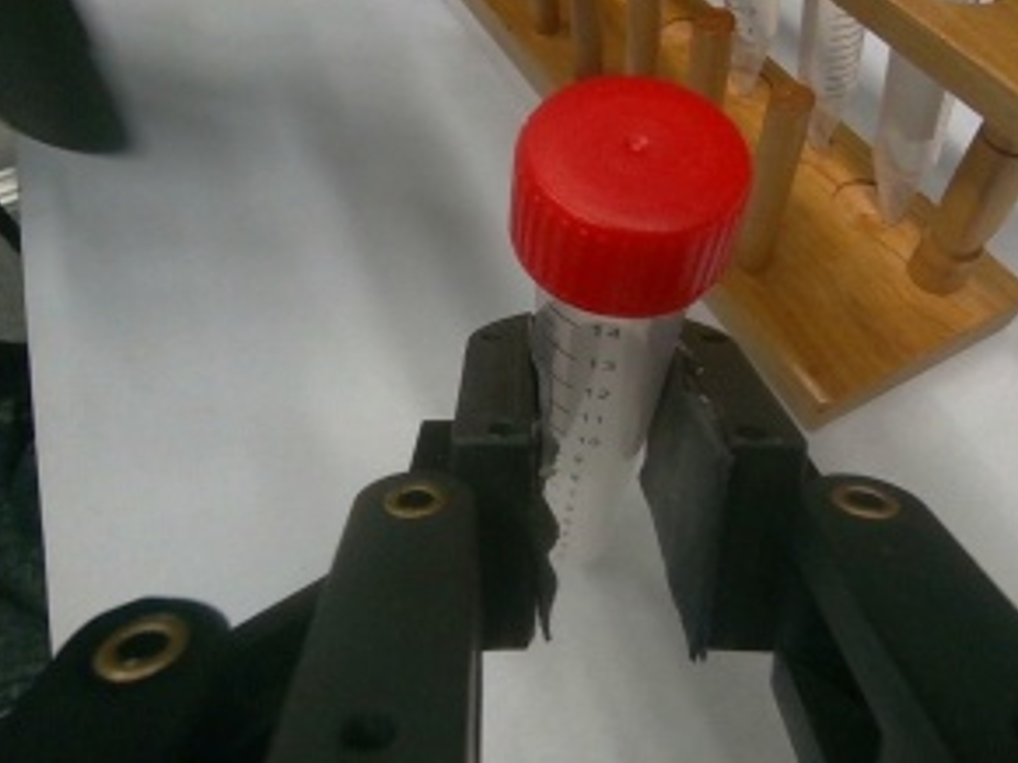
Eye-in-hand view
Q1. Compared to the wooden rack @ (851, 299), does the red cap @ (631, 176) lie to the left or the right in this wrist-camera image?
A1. left

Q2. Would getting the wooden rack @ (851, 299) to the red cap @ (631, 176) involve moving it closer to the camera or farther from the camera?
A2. closer

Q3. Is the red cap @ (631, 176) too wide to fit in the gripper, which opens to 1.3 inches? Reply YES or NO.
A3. NO

